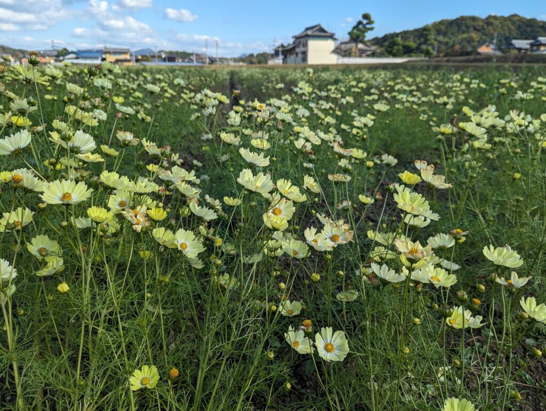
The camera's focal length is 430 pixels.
The longest measurement of the cosmos flower near 65,192 is around 0.073 meters.
The distance from the camera to the cosmos flower near 65,192 is 0.611 meters.
Looking through the camera, the white cosmos flower near 331,345 is about 0.621 meters away.
The estimated width of the white cosmos flower near 331,345 is 0.054 meters.
Between the cosmos flower near 65,192 and the white cosmos flower near 331,345, the distance is 0.440 meters.
